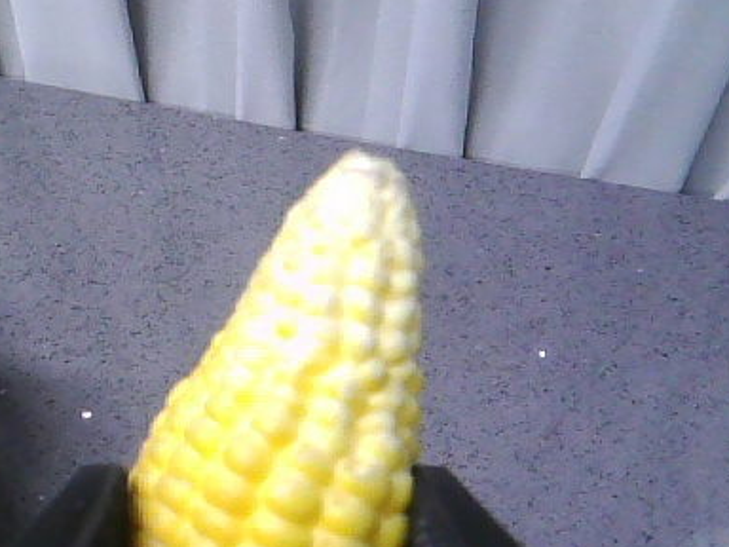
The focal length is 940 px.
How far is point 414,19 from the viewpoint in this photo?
0.62m

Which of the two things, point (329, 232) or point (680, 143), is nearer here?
point (329, 232)

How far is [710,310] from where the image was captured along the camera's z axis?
62.6 centimetres

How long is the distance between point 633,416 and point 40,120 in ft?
1.57

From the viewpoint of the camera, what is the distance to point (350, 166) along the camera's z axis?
0.12 meters

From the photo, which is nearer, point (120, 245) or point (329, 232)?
point (329, 232)

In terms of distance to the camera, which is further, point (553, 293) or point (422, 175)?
point (422, 175)

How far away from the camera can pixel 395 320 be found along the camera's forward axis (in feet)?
0.37

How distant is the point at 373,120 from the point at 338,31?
0.07 m

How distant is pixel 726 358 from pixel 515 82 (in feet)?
0.75

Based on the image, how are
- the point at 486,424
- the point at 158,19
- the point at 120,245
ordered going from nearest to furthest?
the point at 486,424
the point at 120,245
the point at 158,19

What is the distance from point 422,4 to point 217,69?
0.18m

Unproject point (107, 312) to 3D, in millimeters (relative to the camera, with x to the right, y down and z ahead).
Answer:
(-168, 26, 599)

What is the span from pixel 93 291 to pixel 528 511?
30.9 cm

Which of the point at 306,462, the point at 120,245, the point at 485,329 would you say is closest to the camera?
the point at 306,462

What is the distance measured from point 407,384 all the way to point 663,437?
1.601 feet

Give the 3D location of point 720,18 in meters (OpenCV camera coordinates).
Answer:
(0.209, -0.151, 0.586)

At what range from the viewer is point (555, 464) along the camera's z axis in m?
0.55

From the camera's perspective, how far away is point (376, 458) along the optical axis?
0.347 feet

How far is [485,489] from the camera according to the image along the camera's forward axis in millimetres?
510

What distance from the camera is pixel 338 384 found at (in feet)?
0.34

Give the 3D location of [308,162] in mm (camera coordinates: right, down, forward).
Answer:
(-41, -83, 696)

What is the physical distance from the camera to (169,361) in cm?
57.8
